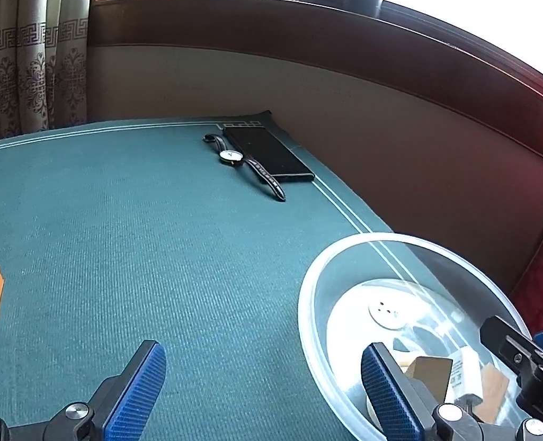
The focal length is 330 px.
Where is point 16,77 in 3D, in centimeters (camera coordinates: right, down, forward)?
(-57.1, -35.2, 52.2)

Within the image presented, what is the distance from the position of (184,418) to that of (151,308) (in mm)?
86

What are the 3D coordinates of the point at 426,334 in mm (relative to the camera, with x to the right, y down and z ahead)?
(133, 93, 241)

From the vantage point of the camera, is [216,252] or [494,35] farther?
[494,35]

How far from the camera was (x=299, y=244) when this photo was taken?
1.011 feet

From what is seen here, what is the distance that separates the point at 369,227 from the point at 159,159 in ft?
0.89

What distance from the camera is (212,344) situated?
202 millimetres

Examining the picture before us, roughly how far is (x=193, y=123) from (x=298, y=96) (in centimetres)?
19.3

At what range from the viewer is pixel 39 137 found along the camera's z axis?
0.40 metres

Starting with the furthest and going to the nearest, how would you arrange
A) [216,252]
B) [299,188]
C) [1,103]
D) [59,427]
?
1. [1,103]
2. [299,188]
3. [216,252]
4. [59,427]

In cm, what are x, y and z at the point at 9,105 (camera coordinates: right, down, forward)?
(-58.8, -28.8, 53.0)

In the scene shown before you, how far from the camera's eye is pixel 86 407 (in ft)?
0.21

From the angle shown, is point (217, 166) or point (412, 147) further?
point (412, 147)

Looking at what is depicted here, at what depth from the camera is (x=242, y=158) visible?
420 millimetres

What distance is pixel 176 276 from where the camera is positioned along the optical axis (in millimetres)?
246

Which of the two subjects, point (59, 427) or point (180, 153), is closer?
point (59, 427)

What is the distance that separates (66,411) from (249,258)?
0.728 ft

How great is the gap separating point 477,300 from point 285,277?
0.20m

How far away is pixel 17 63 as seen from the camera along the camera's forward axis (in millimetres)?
499

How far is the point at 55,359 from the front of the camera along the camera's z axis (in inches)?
6.38

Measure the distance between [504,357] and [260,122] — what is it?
52.3cm

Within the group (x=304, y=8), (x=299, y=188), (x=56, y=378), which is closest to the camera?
(x=56, y=378)

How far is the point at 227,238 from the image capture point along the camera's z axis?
29.6 cm
